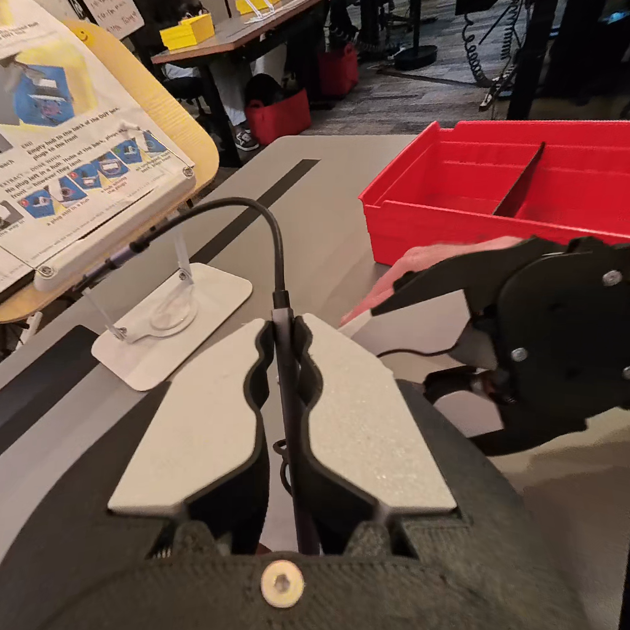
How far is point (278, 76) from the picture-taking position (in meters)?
3.304

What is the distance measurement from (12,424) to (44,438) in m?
0.071

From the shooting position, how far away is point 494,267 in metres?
0.156

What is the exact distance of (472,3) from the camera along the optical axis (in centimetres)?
153.0

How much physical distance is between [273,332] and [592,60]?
10.421 ft

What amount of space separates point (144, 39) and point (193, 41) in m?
0.534

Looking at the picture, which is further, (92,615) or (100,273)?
(100,273)

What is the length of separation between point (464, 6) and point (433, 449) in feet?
6.607

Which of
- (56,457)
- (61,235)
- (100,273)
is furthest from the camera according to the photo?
(100,273)

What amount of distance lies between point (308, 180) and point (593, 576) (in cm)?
69.5

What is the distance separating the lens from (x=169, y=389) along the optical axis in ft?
0.280

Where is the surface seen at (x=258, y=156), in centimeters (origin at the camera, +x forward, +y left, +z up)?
(86.8, 14.8, 38.1)

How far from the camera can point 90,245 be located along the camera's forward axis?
0.325 meters

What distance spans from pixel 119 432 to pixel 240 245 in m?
0.562

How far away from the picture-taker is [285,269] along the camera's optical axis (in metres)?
0.534

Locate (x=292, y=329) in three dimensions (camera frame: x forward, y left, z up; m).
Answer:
(0.135, 0.010, -0.007)

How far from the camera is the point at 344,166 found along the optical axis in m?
0.740

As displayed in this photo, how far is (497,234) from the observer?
36.9 centimetres

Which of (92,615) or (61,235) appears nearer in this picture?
(92,615)

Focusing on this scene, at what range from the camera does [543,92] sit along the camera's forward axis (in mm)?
2444

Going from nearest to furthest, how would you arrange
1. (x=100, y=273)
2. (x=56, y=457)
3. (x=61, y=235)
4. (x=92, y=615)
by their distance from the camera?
(x=92, y=615) → (x=61, y=235) → (x=56, y=457) → (x=100, y=273)

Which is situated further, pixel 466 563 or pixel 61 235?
pixel 61 235

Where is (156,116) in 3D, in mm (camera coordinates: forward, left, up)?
(425, 197, 239)
